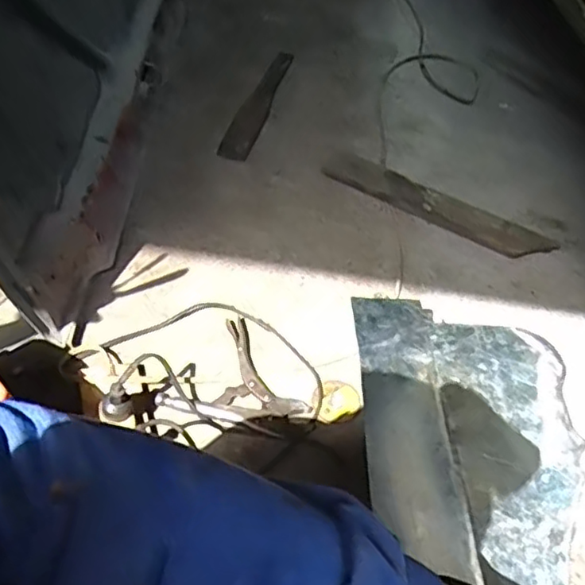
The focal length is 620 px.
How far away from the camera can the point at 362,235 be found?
3.627 ft

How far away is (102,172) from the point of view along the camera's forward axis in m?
1.00

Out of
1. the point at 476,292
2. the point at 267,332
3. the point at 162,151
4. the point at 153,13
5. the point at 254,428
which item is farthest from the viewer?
the point at 153,13

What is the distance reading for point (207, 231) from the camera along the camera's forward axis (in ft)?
3.56

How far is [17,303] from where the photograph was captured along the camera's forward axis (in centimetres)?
80.3

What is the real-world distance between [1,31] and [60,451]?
87.4 cm

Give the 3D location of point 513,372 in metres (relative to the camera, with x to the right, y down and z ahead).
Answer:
(0.210, 0.076, 0.588)

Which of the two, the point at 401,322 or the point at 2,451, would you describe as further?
the point at 401,322

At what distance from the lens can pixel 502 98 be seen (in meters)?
1.44

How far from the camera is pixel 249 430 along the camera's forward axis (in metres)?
0.85

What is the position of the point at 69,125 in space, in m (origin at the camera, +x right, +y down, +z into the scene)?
(-0.375, -0.280, 1.035)

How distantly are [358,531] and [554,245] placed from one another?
961 millimetres

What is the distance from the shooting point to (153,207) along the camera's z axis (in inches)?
43.34

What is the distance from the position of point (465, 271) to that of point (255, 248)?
37.6cm

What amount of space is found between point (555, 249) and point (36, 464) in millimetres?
1080

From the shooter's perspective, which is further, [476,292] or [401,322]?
[476,292]

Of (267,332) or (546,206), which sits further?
(546,206)

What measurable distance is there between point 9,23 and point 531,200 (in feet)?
3.18

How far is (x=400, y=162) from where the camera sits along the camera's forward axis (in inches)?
49.07

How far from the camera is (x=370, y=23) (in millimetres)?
1707

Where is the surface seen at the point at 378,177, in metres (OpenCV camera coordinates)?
(0.168, -0.224, 1.200)

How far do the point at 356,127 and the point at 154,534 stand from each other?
1.16 m

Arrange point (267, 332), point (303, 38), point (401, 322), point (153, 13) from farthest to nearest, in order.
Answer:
point (303, 38) → point (153, 13) → point (267, 332) → point (401, 322)
